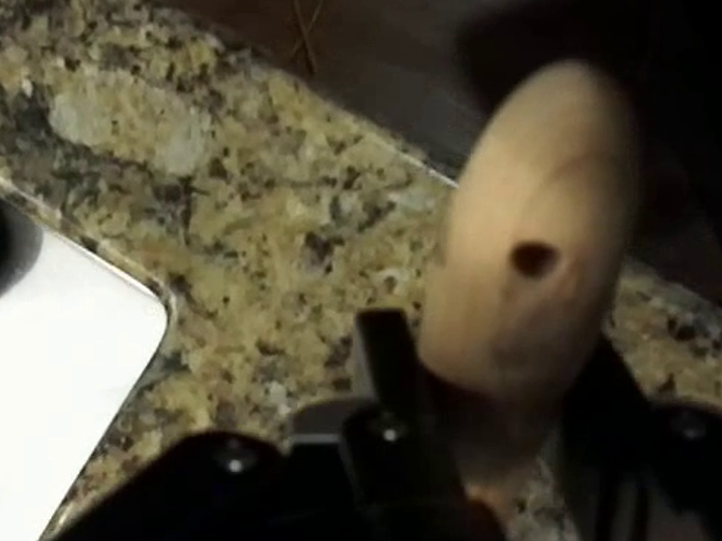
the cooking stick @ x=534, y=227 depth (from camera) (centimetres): 13
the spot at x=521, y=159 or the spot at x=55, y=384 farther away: spot at x=55, y=384
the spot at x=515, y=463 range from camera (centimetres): 16
